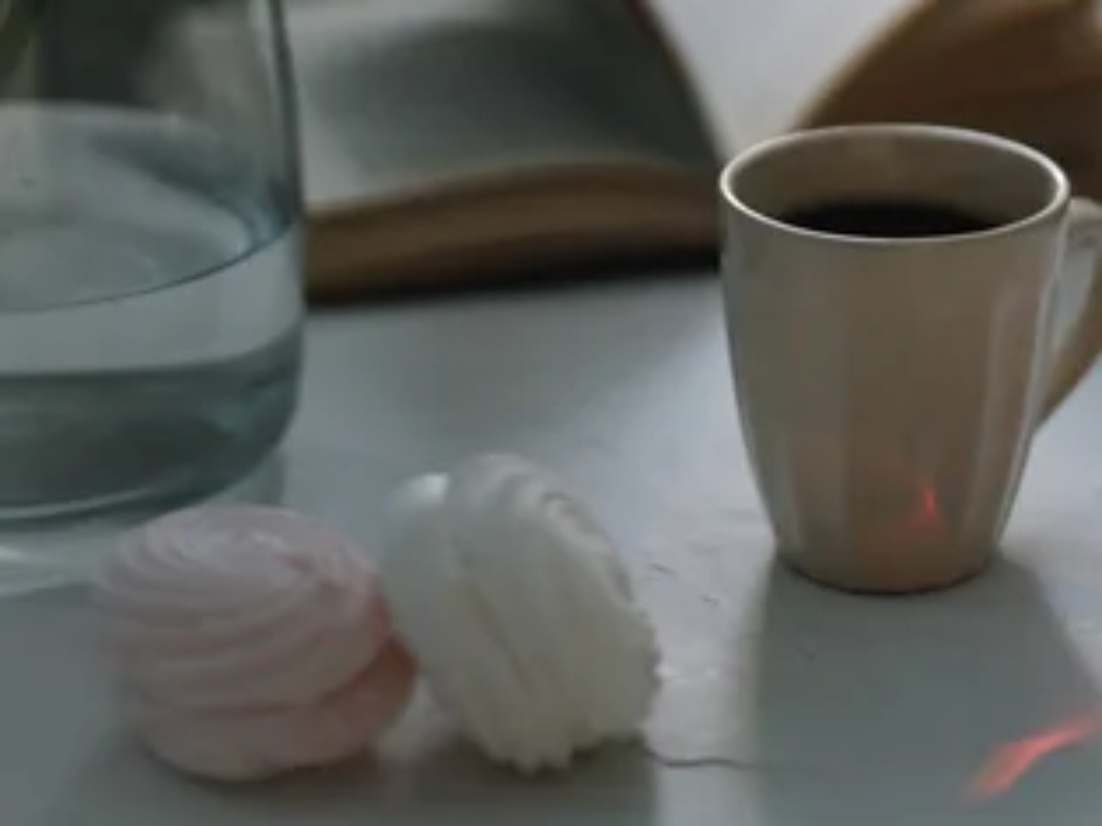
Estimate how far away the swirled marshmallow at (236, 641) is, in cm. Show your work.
Endpoints: (108, 652), (408, 652)
Real size ≈ 5.1 cm
Size in the image = 408 - 108 = 300 px
Focal length ≈ 4910 px
Depth = focal length * real size / size in the image = 4910 * 5.1 / 300 = 83.5 cm
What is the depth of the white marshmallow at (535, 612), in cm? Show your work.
Endpoints: (429, 474), (563, 765)
Real size ≈ 5.4 cm
Size in the image = sqrt((563 - 429)^2 + (765 - 474)^2) = 320 px
Depth = focal length * real size / size in the image = 4910 * 5.4 / 320 = 82.9 cm
